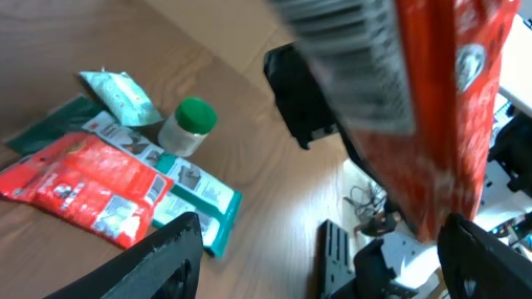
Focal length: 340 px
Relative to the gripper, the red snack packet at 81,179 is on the left.
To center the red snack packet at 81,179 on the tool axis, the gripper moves 275 mm to the left and 172 mm down.
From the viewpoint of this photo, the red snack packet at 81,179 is 391 mm away.
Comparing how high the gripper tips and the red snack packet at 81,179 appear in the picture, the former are lower.
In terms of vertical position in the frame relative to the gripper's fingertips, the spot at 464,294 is further down.
